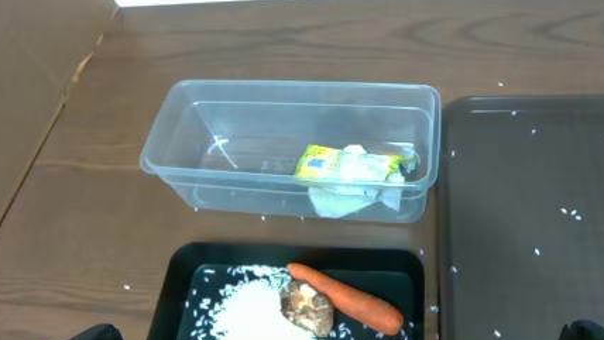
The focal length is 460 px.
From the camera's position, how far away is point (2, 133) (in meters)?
0.648

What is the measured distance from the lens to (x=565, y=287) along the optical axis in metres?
0.436

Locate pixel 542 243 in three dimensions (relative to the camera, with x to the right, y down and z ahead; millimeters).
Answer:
(257, 78, 465)

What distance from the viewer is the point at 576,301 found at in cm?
42.6

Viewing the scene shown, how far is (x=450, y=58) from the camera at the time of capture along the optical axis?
0.642 meters

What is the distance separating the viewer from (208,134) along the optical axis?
628 millimetres

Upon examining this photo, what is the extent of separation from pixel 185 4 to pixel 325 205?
51.4 centimetres

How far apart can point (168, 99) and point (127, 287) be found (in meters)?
0.223

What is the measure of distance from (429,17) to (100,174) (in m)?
0.530

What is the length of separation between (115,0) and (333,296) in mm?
698

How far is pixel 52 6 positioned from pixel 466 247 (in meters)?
0.686

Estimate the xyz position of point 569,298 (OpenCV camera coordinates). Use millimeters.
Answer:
(266, 128, 429)

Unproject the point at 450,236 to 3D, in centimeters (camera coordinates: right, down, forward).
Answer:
(16.5, 7.3, 49.1)

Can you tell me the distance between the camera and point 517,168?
1.709 ft

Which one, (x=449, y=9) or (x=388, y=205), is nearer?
(x=388, y=205)

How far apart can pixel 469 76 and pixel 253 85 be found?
295 millimetres

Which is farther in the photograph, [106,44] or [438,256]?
[106,44]

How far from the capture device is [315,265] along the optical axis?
50.7 cm

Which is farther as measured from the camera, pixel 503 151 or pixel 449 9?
pixel 449 9

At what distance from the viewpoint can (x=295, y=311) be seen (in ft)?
1.526

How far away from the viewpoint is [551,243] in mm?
463

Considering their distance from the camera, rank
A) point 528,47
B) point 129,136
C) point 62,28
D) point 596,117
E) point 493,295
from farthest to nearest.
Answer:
point 62,28, point 129,136, point 528,47, point 596,117, point 493,295

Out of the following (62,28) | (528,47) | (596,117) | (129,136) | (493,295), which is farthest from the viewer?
(62,28)
